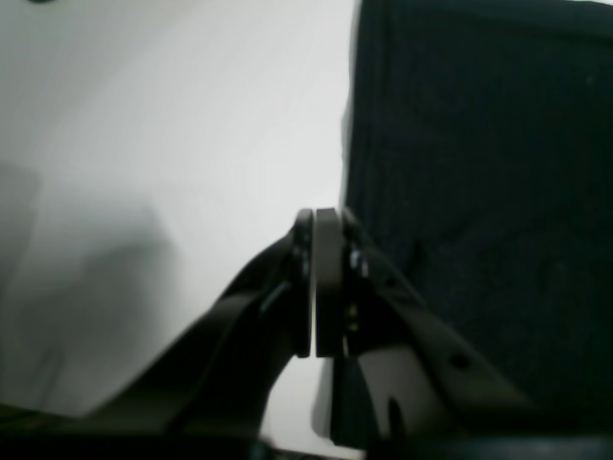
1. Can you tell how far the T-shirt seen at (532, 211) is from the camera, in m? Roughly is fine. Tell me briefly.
Looking through the camera, the T-shirt seen at (532, 211) is about 0.23 m away.
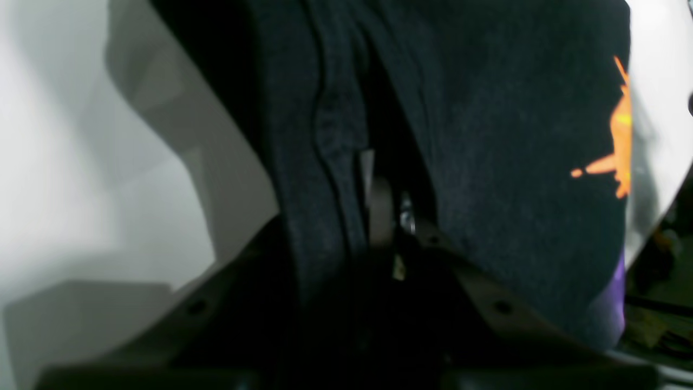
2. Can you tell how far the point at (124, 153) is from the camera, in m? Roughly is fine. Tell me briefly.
Looking through the camera, the point at (124, 153) is about 0.10 m away.
